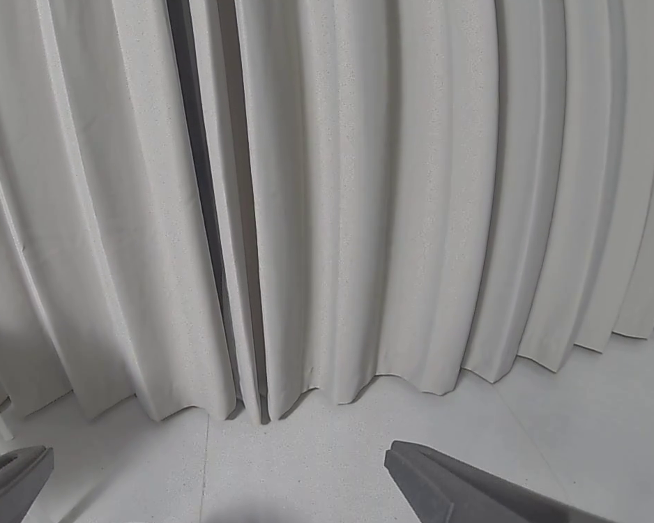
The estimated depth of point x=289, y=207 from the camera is 688 mm.
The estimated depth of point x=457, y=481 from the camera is 74 mm.
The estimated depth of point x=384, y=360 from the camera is 966 mm.
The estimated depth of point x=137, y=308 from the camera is 690 mm.
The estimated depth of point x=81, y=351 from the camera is 728 mm.
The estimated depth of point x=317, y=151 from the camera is 689 mm.
